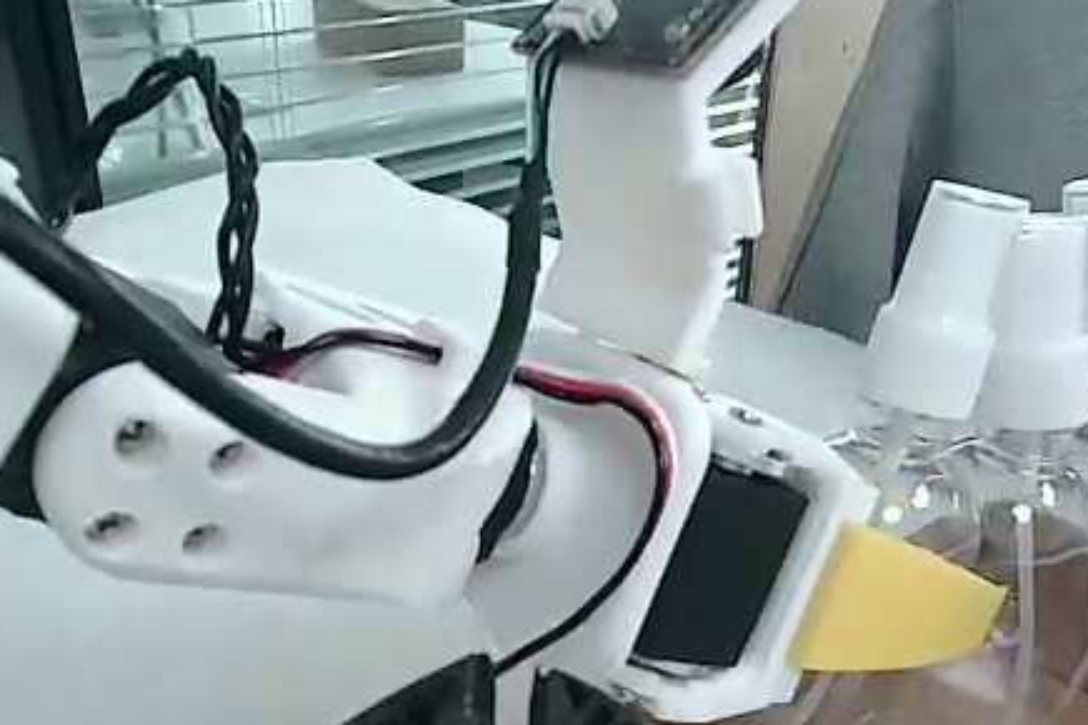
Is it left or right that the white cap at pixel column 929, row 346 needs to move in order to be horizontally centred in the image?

left

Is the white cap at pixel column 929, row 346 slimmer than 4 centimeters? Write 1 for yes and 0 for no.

1

